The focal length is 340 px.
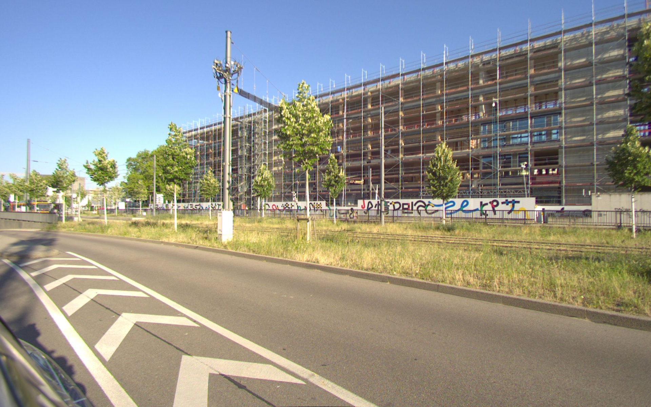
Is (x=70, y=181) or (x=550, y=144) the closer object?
(x=70, y=181)

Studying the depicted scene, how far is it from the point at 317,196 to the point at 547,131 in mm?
33879

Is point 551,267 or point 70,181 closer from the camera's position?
point 551,267

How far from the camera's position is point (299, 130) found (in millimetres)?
12211

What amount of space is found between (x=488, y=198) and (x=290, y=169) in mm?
36520

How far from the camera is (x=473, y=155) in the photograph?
41164mm

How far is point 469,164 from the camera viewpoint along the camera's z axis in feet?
156

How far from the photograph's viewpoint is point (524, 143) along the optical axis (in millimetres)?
39085

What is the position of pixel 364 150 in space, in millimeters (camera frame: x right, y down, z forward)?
(7749, -8900, 59153)

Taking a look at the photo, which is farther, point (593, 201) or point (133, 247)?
point (593, 201)

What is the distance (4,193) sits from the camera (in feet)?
164

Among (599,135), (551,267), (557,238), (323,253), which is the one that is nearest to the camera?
(551,267)

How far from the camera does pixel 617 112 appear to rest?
3398 cm

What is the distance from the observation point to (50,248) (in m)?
13.5

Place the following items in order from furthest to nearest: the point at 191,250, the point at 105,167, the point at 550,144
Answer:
the point at 550,144
the point at 105,167
the point at 191,250

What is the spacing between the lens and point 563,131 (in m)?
36.6

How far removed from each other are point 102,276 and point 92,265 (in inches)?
83.0

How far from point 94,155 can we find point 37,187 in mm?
19424

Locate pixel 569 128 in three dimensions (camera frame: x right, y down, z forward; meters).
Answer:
(26.70, -7.74, 36.29)

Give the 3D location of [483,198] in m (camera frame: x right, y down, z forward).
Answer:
(16.91, -0.39, 35.13)

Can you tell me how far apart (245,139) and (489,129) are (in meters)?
46.2

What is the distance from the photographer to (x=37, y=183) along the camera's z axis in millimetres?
37313

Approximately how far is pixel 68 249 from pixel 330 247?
10.3 metres
